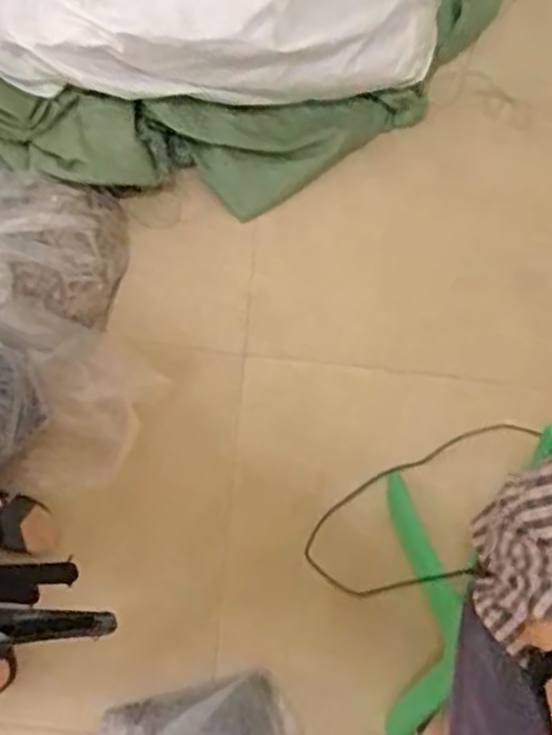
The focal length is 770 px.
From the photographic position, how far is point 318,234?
4.504 feet

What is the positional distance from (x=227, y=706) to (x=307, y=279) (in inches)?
27.20

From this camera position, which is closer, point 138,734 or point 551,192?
point 138,734

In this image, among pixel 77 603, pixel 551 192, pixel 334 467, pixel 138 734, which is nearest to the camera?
pixel 138 734

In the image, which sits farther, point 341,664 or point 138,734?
point 341,664

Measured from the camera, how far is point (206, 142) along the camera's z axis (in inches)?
52.80

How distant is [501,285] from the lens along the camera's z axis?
53.90 inches

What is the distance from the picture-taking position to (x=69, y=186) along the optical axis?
124.9 cm

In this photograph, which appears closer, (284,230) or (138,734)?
(138,734)

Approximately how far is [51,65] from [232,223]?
1.294 feet

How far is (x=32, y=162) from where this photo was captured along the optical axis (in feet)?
4.142

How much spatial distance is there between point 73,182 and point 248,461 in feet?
1.776

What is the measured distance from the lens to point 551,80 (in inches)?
63.29

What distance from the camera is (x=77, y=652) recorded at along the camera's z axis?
1.133 m

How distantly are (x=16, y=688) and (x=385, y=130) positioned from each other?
1.125 metres

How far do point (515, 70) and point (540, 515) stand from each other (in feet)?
3.898

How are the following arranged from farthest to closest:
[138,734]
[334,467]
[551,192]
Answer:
1. [551,192]
2. [334,467]
3. [138,734]

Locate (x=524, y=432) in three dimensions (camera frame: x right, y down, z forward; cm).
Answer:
(38.6, 10.2, 127.2)

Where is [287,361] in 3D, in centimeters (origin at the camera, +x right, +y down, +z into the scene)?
(1.3, -0.9, 131.6)

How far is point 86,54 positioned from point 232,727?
1030mm

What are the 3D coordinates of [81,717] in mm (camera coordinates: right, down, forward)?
(-284, 505, 1089)

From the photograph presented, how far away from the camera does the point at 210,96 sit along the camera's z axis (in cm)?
130.4

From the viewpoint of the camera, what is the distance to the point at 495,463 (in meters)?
1.260
